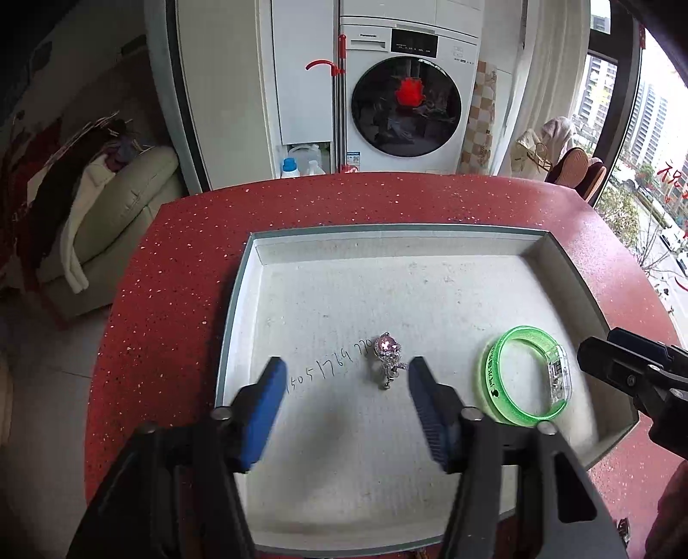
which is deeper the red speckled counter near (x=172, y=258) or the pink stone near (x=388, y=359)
red speckled counter
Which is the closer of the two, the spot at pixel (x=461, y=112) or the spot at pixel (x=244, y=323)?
spot at pixel (x=244, y=323)
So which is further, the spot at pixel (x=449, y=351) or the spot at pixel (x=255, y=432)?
spot at pixel (x=449, y=351)
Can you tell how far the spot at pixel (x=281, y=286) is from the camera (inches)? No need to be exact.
8
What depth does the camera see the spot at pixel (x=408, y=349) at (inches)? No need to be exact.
7
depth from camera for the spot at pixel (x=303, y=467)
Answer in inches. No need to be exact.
5
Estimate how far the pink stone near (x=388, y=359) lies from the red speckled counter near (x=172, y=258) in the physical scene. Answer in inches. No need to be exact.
10
